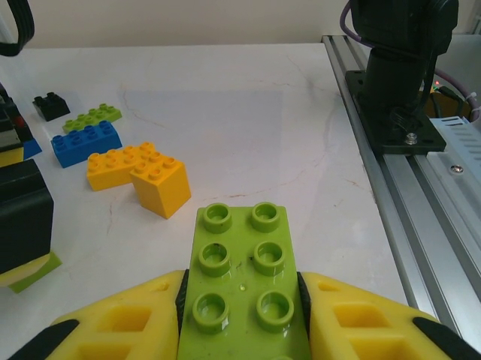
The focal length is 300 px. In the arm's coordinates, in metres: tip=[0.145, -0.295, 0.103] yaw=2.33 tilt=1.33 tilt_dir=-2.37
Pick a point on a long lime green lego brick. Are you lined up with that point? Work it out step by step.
Long lime green lego brick: at (243, 310)
Spot straight below the gripper: (245, 289)
Gap right in the picture ≈ 0.000 m
Gap up in the picture ≈ -0.013 m
Picture right, in the arm's axes = (cos(yaw), sin(yaw)) = (cos(2.33), sin(2.33)) = (-0.688, 0.725)
Picture up, in the arm's axes = (-sin(yaw), cos(yaw)) = (-0.725, -0.688)
Move = gap right × picture right + gap up × picture up = 0.000 × (-0.688, 0.725) + (-0.013) × (-0.725, -0.688) = (0.009, 0.009) m
New position = tip + move = (0.145, -0.295) + (0.009, 0.009) = (0.154, -0.286) m
Length of the move = √(0.009² + 0.009²) = 0.013 m
Lined up (within 0.02 m)? 0.013 < 0.02, so yes
